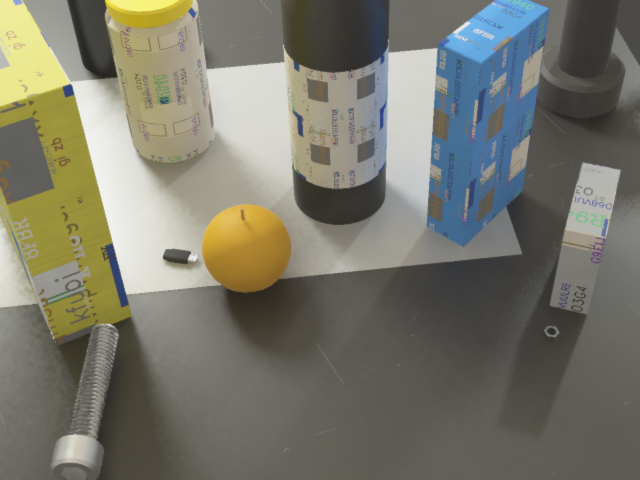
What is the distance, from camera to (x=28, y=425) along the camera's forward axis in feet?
2.253

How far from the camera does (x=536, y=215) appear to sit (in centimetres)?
81.1

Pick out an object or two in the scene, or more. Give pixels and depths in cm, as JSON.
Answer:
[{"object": "plug", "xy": [179, 256], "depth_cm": 78.4}, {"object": "box", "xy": [584, 237], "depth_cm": 68.6}]

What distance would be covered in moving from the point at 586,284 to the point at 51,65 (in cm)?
39.1

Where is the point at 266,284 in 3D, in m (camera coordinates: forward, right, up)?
(0.741, -0.039, -0.033)

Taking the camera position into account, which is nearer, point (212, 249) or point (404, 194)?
point (212, 249)

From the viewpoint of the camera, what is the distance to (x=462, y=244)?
787 millimetres

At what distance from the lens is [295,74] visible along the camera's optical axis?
72.1 centimetres

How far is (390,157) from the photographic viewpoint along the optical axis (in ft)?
2.838

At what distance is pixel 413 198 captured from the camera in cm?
82.9

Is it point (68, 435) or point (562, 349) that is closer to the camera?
point (68, 435)

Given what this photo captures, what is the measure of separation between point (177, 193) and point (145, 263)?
81 mm

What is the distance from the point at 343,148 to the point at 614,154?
25.6 centimetres

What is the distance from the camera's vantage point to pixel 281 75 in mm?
951

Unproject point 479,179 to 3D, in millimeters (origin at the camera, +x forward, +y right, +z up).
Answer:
(749, 118, 45)

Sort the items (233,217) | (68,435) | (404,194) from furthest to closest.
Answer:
(404,194)
(233,217)
(68,435)

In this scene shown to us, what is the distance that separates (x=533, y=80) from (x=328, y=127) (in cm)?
15.4

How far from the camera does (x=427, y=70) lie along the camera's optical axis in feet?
3.114
